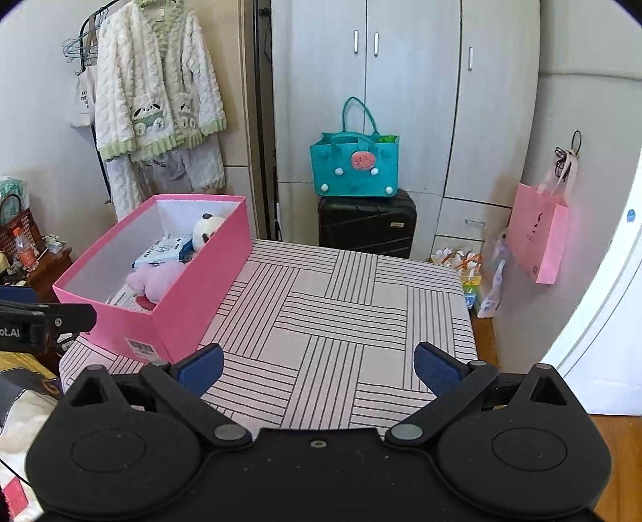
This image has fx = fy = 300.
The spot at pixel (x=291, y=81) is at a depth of 95.4 cm.
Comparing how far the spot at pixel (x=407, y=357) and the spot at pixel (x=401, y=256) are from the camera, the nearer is the spot at pixel (x=407, y=357).
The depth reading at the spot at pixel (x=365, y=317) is 42.1 cm.
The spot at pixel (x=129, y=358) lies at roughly 34.5 cm from the camera.
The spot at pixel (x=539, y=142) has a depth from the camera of 84.4 cm.
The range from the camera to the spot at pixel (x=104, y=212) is 132.4 cm.
